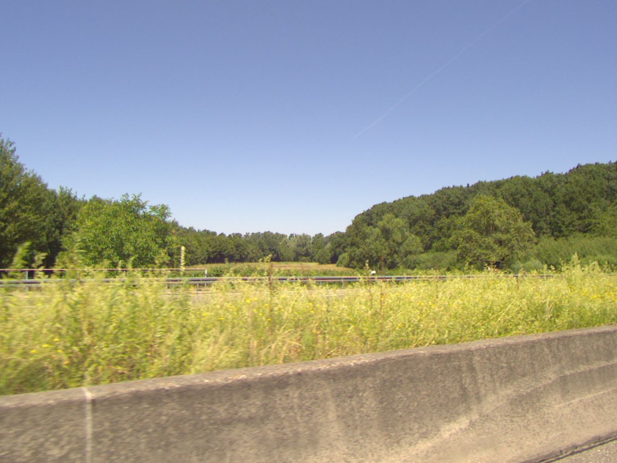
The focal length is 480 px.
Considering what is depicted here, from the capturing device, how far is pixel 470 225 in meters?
79.4

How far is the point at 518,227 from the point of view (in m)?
76.0

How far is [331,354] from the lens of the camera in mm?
3395

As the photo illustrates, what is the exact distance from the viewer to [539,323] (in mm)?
4690

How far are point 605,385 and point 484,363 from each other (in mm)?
1775

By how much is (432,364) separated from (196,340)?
5.16 feet

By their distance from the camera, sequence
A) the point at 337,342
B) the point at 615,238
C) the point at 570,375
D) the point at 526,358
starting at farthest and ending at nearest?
the point at 615,238
the point at 570,375
the point at 526,358
the point at 337,342

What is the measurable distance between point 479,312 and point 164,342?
10.7ft

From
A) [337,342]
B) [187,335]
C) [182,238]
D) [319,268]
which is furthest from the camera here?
[319,268]

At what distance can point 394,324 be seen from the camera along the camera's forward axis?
401cm

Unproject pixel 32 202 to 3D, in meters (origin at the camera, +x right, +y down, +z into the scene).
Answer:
(-21.56, -2.17, 35.76)

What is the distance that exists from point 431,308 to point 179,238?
24.4 meters

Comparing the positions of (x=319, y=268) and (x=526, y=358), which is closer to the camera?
(x=526, y=358)

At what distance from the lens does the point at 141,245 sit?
2725 cm

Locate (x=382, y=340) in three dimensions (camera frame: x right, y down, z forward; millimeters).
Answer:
(539, 778, 3607)

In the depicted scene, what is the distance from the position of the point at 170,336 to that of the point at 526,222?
79920 mm

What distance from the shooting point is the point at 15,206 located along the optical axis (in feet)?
109

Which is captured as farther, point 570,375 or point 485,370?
point 570,375

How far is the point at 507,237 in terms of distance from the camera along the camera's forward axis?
74618mm

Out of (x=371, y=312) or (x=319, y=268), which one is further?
(x=319, y=268)

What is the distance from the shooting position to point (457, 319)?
451 cm

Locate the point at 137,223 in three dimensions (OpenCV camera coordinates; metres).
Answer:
(-9.81, -0.43, 26.81)

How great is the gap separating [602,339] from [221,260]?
25.9 m
